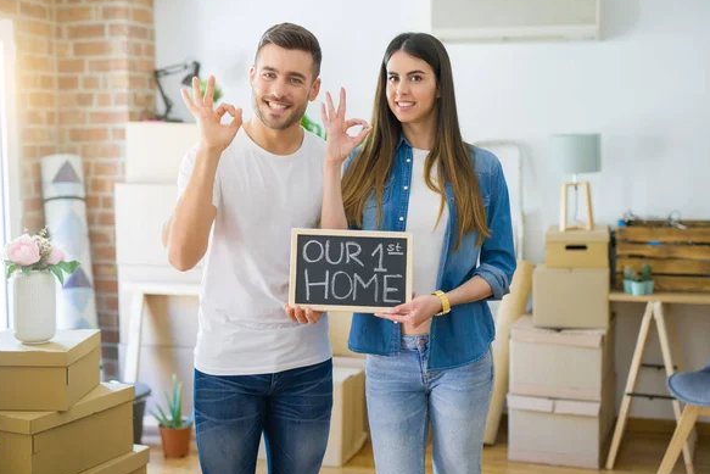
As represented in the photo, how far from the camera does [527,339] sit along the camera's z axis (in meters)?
4.20

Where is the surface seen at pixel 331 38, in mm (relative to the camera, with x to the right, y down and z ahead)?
(-115, -990, 4854)

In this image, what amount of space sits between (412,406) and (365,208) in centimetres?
47

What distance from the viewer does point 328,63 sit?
486 centimetres

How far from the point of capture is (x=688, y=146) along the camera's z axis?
4.53 metres

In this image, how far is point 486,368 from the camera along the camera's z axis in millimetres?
2271

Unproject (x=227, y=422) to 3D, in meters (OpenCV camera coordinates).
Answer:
(-0.29, 0.41, 2.18)

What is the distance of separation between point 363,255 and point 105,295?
9.74 feet

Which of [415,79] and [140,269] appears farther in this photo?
[140,269]

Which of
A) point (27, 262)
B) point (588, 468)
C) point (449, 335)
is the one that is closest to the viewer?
point (449, 335)

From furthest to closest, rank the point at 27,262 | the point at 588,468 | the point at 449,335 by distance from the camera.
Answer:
the point at 588,468
the point at 27,262
the point at 449,335

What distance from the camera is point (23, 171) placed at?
15.0 feet

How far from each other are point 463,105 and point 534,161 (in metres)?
0.44

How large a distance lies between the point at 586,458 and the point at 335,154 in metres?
2.53

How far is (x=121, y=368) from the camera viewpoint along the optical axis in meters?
4.64

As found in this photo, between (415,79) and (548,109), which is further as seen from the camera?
(548,109)

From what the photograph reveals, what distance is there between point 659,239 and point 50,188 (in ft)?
9.27

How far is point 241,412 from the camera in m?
2.18

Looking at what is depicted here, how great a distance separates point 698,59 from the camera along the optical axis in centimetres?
449

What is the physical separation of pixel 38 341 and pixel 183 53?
2477 millimetres

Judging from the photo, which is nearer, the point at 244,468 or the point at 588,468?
the point at 244,468

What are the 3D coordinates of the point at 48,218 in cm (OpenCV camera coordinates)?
(-146, -9, 464)

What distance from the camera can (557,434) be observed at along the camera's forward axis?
4.23 metres
